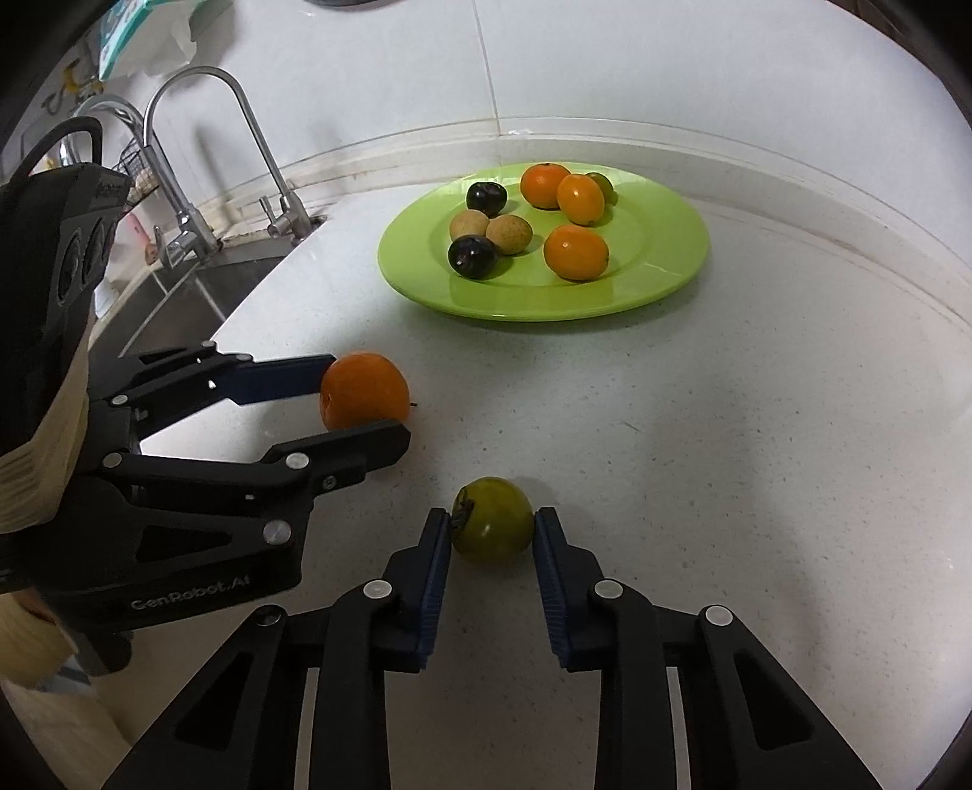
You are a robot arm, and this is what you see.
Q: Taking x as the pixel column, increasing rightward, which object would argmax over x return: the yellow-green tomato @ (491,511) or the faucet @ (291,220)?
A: The yellow-green tomato
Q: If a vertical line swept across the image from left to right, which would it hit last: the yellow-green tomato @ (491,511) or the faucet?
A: The yellow-green tomato
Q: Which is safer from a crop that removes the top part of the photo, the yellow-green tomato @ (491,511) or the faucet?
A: The yellow-green tomato
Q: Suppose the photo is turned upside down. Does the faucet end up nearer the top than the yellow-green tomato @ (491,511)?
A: No
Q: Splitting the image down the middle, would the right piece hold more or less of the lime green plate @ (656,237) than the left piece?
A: More
